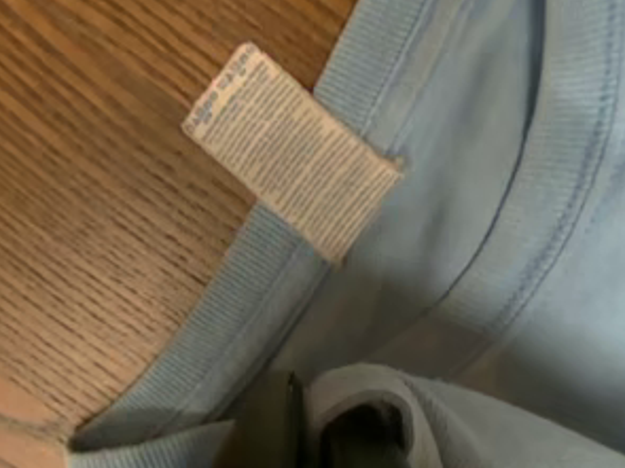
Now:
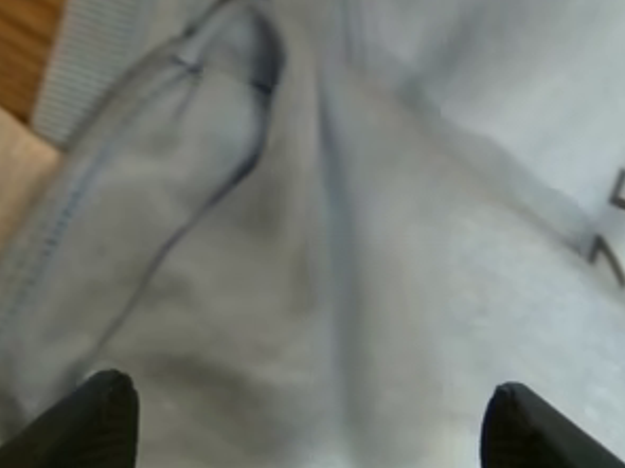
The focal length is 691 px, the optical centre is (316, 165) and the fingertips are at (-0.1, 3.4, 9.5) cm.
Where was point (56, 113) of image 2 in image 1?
[335, 83]
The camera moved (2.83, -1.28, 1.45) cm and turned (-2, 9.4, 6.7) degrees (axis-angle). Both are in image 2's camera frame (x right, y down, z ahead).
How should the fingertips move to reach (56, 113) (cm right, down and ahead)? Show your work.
In image 1: (335, 83)
Lens distortion: small
Without the rotation = (335, 83) rotated by (2, -9.4, -6.7) degrees = (210, 62)
Shift in x = 210 - 56 = 154 px
Pixels from centre = 210 - 316 = -106 px
Depth = (focal length × move right - pixels from centre × move ahead) / shift = (691 × 2.83 - (-106) × 1.45) / 154 = (1955.53 - (-153.7)) / 154 = 2109.23 / 154 = 13.7 cm
Right of the camera = (x - centre x) × depth / focal length = (56 - 316) × 13.7 / 691 = -5.2 cm
Down from the camera = (y - centre y) × depth / focal length = (113 - 165) × 13.7 / 691 = -1.0 cm
From the fingertips = (right, down, depth) - fingertips = (-5.2, -1.0, 13.7) - (-0.1, 3.4, 9.5) = (-5.1, -4.4, 4.2) cm
Between the fingers? no
